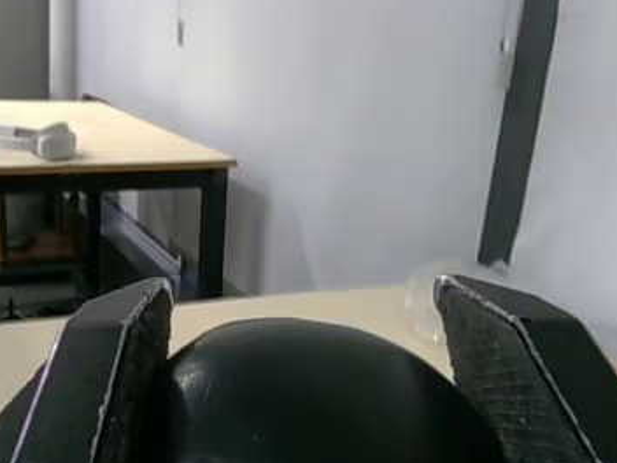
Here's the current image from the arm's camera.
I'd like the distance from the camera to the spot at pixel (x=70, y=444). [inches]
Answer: Approximately 2.4 in.
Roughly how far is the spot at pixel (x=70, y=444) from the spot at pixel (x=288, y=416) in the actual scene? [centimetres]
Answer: Looks like 2.2 cm.
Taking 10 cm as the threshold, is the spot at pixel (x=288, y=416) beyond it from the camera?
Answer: No
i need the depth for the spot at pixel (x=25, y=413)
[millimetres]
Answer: Looks like 63 mm.
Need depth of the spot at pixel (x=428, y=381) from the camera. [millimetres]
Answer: 81 mm from the camera.
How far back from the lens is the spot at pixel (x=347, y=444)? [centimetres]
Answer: Around 6.9 cm.
